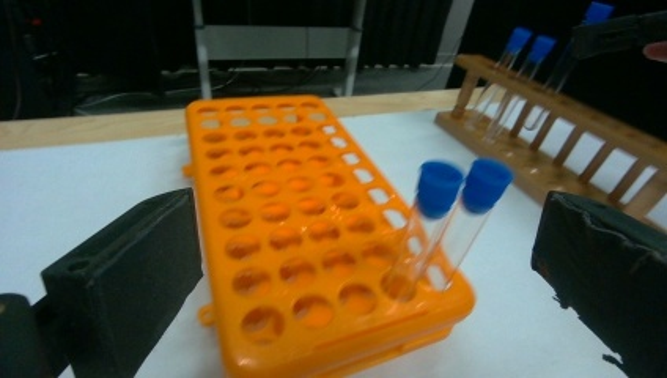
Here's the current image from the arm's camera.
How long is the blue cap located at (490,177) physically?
Approximately 2.3 cm

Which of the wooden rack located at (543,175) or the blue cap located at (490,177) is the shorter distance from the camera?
The blue cap

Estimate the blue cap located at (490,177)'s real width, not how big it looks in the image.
Approximately 1.5 cm

